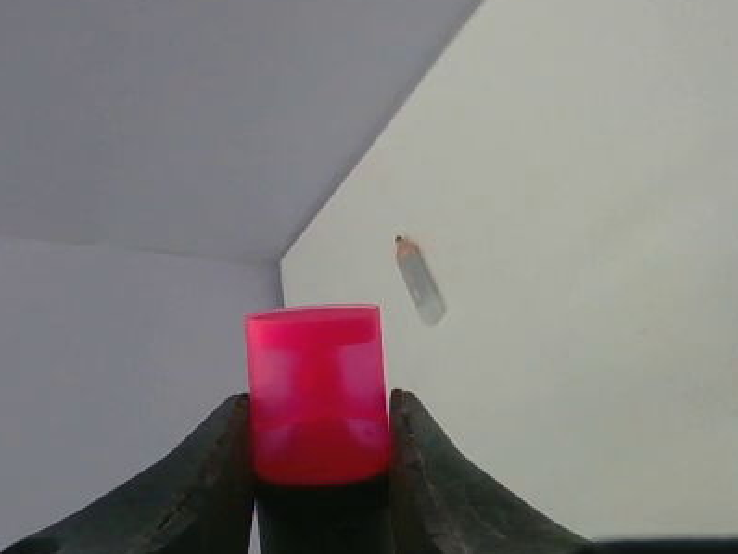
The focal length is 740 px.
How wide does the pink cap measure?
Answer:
2.6 centimeters
